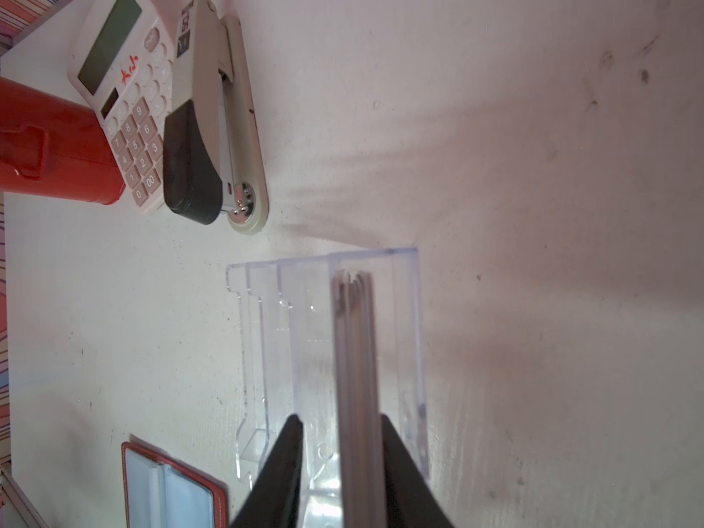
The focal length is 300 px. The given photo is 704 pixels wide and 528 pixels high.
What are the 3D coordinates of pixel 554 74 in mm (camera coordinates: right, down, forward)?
(89, -78, 137)

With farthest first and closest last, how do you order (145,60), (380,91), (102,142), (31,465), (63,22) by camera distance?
1. (31,465)
2. (63,22)
3. (102,142)
4. (145,60)
5. (380,91)

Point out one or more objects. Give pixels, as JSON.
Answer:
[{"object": "credit cards", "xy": [354, 357]}]

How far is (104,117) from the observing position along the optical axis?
0.26 m

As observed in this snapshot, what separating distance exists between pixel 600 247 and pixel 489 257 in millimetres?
42

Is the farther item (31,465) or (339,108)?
(31,465)

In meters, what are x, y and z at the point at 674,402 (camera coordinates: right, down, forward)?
(0.124, 0.050, 0.124)

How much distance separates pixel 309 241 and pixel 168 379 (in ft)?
0.67

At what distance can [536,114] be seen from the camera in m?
0.14

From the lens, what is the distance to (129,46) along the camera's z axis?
0.24 m

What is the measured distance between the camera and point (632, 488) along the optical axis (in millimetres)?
131

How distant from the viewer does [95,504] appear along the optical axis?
35.3cm

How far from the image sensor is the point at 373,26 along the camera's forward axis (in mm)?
172

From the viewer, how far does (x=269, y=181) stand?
8.22 inches

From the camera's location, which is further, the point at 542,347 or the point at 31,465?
the point at 31,465

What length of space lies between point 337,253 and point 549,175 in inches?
4.39

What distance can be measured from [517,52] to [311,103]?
0.11 metres

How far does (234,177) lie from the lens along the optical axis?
20.9 centimetres
